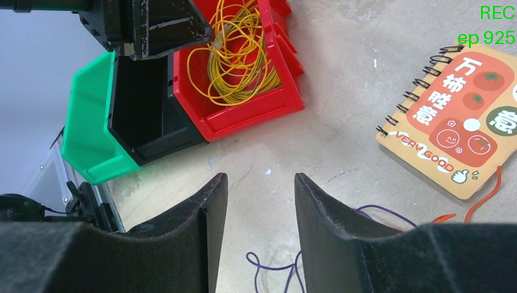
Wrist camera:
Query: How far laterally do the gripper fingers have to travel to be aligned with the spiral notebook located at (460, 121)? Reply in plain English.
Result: The side-to-side move that centers the gripper on the spiral notebook located at (460, 121) is 0.150 m right.
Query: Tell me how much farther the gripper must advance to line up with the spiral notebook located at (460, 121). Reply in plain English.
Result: Ignoring sideways offset, the spiral notebook located at (460, 121) is ahead of the fingertips along the tool axis by 0.058 m.
